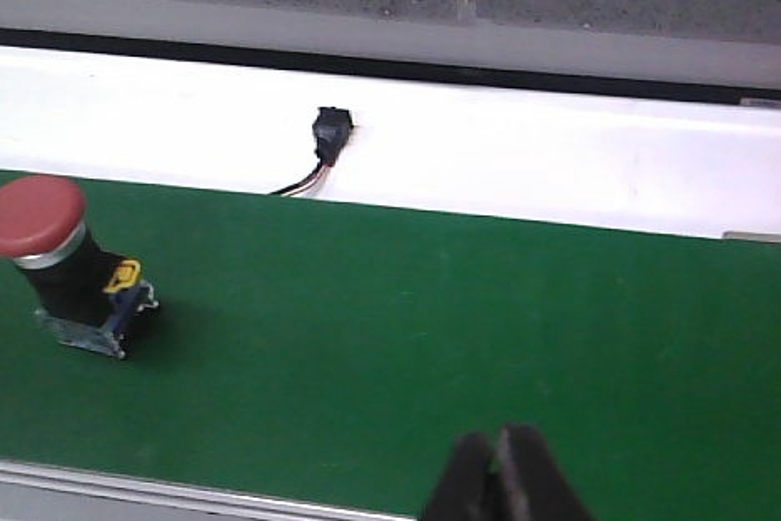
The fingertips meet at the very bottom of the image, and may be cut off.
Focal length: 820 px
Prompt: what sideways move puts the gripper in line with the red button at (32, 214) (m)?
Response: left: 0.17

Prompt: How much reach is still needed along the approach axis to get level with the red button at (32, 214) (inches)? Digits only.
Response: 7

